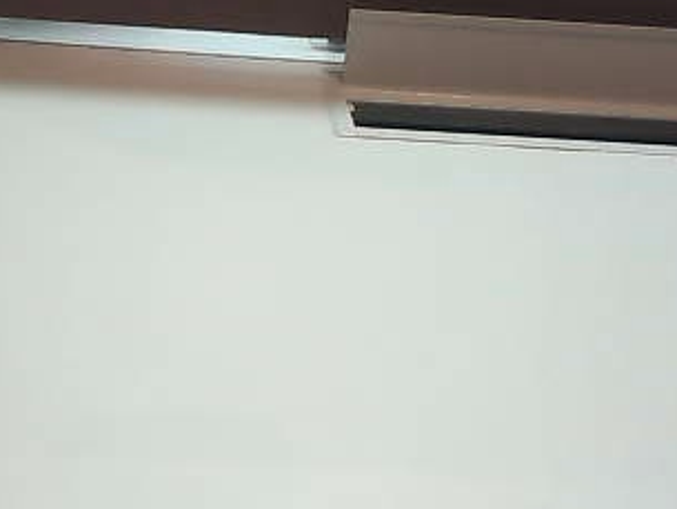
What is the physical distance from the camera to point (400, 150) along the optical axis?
2.123 ft

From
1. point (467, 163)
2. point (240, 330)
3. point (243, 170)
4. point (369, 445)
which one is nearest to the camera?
point (369, 445)

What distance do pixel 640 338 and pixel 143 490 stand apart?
0.244 meters

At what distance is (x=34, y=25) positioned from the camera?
30.25 inches

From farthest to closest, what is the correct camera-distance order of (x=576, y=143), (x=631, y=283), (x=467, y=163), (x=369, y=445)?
1. (x=576, y=143)
2. (x=467, y=163)
3. (x=631, y=283)
4. (x=369, y=445)

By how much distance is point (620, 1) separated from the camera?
773 mm

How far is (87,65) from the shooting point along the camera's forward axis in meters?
0.732

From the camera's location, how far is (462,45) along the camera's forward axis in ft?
2.451

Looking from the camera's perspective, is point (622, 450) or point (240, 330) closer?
point (622, 450)

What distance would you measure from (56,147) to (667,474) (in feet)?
1.253

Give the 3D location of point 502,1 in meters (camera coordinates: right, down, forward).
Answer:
(0.121, -0.188, 0.767)

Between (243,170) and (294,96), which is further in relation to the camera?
(294,96)

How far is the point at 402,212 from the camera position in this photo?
56.5 cm

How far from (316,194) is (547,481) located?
0.245m

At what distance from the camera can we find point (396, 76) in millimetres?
753

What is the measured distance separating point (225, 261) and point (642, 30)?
1.356ft

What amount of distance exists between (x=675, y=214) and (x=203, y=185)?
27.0cm

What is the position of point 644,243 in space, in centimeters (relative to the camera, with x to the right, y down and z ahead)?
(16.3, -0.6, 56.4)

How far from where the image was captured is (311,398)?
40.2 cm

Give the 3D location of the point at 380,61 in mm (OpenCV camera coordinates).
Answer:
(31, -142, 747)

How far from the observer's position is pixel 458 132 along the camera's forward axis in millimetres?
689

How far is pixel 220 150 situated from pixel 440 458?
11.64 inches

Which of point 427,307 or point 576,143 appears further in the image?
point 576,143
